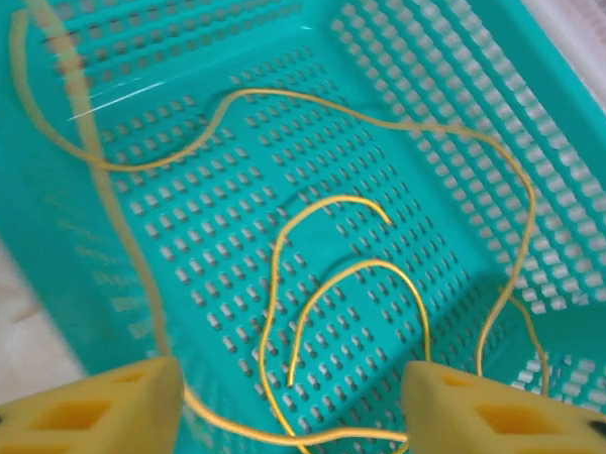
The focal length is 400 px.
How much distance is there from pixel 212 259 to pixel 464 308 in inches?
6.82

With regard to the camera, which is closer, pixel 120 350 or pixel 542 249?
pixel 120 350

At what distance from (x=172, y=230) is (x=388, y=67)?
18.0 cm

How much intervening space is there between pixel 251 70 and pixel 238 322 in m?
0.165

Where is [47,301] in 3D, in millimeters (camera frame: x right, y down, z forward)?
(-68, 20, 103)

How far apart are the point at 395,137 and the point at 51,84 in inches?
8.43

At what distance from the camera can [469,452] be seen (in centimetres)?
6.3

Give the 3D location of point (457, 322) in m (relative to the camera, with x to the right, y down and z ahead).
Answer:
(0.103, 0.064, 0.269)

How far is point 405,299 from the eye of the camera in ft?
0.854

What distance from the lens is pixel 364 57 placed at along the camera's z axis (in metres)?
0.281

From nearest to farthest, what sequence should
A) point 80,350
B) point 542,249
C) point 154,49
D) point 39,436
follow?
point 39,436 → point 80,350 → point 154,49 → point 542,249

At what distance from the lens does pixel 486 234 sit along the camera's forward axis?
278mm

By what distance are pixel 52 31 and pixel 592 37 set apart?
480 mm

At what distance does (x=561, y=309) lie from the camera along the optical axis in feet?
0.870

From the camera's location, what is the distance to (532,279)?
269 millimetres

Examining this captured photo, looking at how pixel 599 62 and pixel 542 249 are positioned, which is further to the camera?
pixel 599 62

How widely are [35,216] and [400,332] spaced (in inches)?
8.29

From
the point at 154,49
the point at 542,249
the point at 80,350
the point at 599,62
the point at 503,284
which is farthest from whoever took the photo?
the point at 599,62

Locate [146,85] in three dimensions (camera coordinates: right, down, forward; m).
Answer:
(-0.092, -0.084, 0.232)

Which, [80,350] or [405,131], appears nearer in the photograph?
[80,350]

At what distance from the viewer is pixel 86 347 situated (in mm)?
103

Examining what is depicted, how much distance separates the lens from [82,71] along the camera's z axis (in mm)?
200

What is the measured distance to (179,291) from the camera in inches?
8.30
